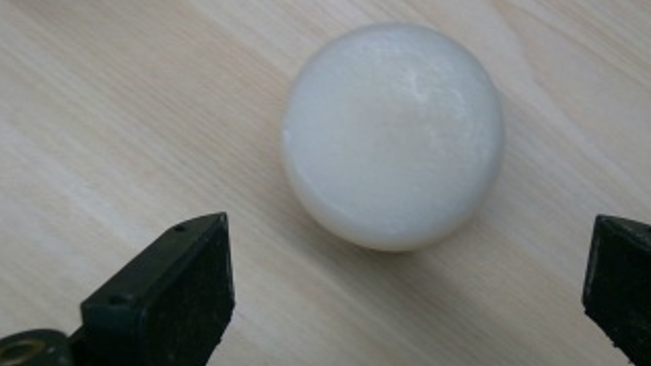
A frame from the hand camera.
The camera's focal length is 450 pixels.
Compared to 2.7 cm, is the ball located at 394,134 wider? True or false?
True
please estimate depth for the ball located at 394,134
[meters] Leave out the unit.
0.121
